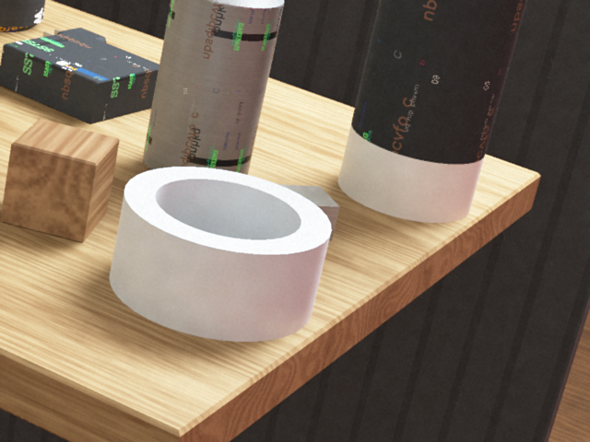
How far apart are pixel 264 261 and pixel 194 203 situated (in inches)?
3.61

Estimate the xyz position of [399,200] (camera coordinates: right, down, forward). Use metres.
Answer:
(0.065, -0.013, 0.943)

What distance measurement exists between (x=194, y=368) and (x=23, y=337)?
0.265ft

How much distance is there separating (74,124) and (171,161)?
101 mm

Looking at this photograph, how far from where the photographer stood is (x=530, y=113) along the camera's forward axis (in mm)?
1363

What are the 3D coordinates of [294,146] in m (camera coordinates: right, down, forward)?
(0.000, -0.050, 1.030)

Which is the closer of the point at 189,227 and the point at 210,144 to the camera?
the point at 189,227

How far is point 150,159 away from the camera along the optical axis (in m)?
0.922

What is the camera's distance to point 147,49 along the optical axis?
1169 millimetres

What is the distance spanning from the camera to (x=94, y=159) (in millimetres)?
800

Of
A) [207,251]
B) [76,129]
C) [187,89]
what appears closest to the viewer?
[207,251]

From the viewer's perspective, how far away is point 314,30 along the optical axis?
4.721 ft

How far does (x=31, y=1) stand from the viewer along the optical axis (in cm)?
113.1

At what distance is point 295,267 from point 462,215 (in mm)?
248

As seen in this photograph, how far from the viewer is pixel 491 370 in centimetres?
144.5

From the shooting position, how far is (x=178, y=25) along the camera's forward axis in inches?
34.96

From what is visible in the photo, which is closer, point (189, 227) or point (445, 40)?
point (189, 227)

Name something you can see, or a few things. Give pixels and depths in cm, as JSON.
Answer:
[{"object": "box", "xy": [79, 75], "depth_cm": 98.2}, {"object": "cube", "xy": [59, 180], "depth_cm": 80.2}]
